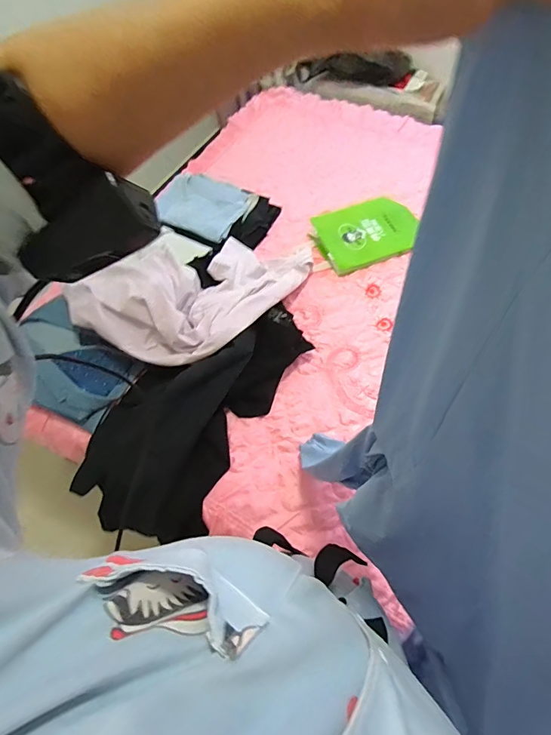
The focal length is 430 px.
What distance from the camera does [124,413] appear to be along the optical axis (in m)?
1.013

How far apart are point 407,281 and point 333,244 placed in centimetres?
99.4

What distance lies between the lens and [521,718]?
16.83 inches

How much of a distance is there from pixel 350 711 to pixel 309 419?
32.74 inches

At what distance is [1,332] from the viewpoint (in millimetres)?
222

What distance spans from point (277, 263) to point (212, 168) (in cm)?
57.5

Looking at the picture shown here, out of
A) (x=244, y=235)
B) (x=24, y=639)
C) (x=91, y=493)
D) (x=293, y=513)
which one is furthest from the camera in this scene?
(x=244, y=235)

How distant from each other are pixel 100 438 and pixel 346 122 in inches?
57.17

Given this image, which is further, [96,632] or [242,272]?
[242,272]

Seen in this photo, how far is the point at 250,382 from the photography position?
3.301 ft

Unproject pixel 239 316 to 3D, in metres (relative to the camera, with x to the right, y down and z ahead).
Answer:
(-0.085, -0.121, 1.025)

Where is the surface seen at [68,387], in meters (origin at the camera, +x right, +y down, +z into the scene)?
(-0.499, 0.048, 1.043)

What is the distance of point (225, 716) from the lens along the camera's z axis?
167mm

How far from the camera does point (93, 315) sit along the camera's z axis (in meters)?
1.044

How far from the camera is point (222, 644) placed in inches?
7.52

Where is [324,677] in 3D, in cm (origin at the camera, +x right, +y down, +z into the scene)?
(2.4, 15.1, 21.1)

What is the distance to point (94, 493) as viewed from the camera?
41.15 inches

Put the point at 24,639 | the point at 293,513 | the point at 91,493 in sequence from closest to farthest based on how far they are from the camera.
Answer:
the point at 24,639 → the point at 293,513 → the point at 91,493

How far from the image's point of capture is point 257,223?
1.357m

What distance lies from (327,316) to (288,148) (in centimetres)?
84.0

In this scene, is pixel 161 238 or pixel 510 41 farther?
pixel 161 238

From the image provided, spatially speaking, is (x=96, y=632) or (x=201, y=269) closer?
(x=96, y=632)

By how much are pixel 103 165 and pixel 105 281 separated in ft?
2.885
